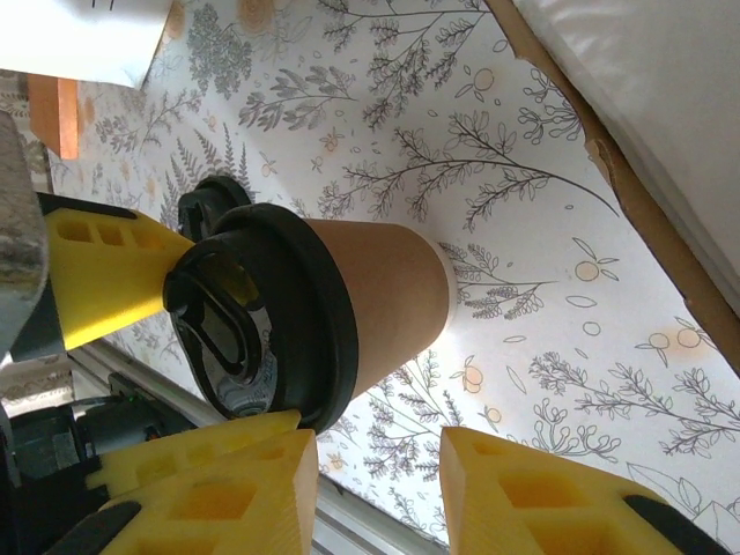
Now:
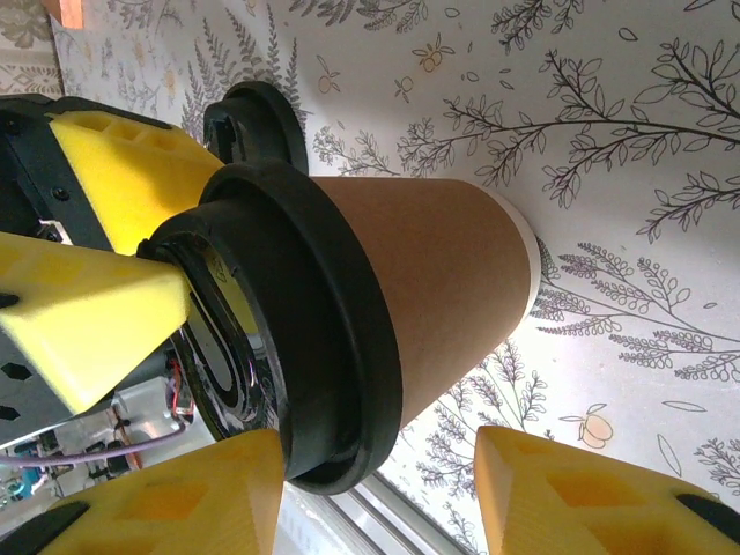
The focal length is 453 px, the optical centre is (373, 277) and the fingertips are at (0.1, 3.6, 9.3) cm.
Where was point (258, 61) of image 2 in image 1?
[218, 162]
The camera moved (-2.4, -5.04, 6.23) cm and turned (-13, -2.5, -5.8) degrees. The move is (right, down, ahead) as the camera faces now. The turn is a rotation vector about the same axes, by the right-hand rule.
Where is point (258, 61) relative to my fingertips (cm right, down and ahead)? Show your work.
Match in image 1: (218, 162)
Lens distortion: small
With the camera's turn undone = (218, 162) rotated by (13, 2.5, 5.8) degrees = (245, 30)
Shift in y = 30 - 61 = -31 px
Pixels from centre = 30 - 277 = -247 px
Depth = (focal length · move down - pixels from centre · move ahead) / shift = (453 · (-5.04) - (-247) · 6.23) / (-31) = (-2283.12 - (-1538.81)) / (-31) = -744.31 / (-31) = 24.0 cm
Right of the camera = (x - centre x) · depth / focal length = (258 - 373) · 24.0 / 453 = -6.1 cm
Down from the camera = (y - centre y) · depth / focal length = (61 - 277) · 24.0 / 453 = -11.4 cm
Offset = (right, down, depth) - fingertips = (-6.1, -11.4, 24.0) - (0.1, 3.6, 9.3) = (-6.2, -15.0, 14.7) cm
Would the fingertips close on that exact spot? no
